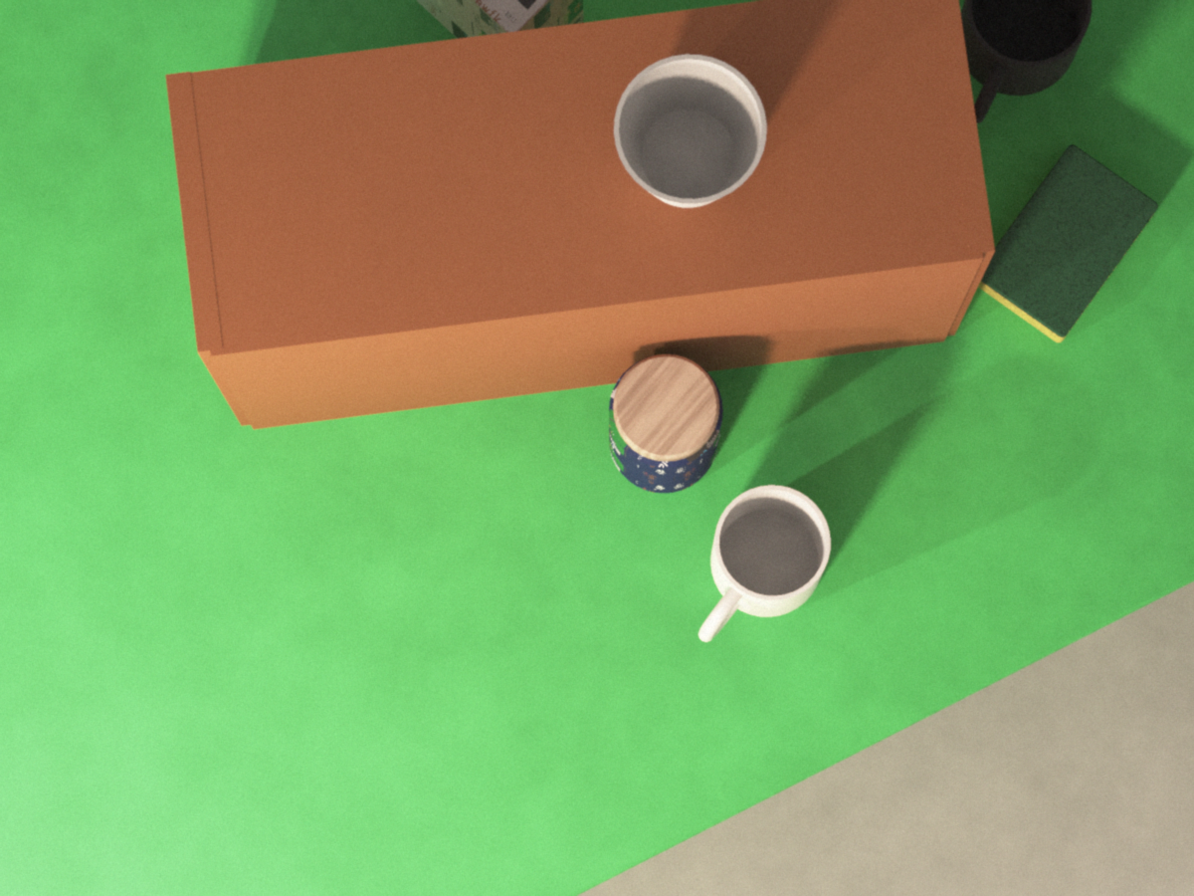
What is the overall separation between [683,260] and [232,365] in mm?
289

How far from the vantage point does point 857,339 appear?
9.050ft

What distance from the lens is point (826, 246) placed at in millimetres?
2516

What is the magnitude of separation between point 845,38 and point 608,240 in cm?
19.4

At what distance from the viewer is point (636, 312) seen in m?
2.546

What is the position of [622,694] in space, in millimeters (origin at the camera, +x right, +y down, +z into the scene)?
(17, 167, 2778)

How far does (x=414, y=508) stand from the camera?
2797 mm

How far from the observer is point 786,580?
278.5 centimetres

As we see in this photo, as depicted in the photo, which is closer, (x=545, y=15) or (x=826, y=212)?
(x=826, y=212)

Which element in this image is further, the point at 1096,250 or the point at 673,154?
the point at 1096,250

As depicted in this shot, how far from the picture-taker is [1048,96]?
9.308 ft

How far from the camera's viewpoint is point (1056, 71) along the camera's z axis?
2.791 m

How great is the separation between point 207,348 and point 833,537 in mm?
505

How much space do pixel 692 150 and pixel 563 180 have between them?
81 millimetres

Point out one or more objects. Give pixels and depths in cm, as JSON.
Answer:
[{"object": "jar", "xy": [665, 423], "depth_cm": 265.1}, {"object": "mug", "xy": [1021, 44], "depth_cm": 283.8}]

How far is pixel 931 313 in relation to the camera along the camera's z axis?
105.91 inches

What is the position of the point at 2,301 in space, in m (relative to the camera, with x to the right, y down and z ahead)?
(-0.408, -0.101, 2.819)

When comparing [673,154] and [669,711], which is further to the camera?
[669,711]
